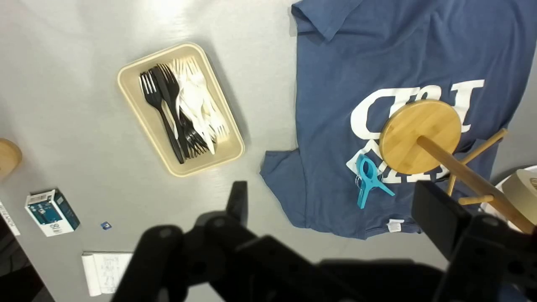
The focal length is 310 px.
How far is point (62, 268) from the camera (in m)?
0.754
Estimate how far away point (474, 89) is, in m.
0.612
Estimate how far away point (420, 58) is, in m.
0.575
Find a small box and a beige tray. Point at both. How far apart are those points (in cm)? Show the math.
Small box: pixel (52, 213), depth ≈ 64.2 cm
Beige tray: pixel (229, 147), depth ≈ 60.2 cm
Offset in the image plane ≈ 39.9 cm
Depth offset = 64.2 - 60.2 = 4.0 cm
Straight-line distance = √(offset in the image plane² + depth offset²) = √(39.9² + 4.0²) = 40.1 cm
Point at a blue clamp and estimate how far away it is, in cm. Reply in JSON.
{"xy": [368, 180], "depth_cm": 66.8}
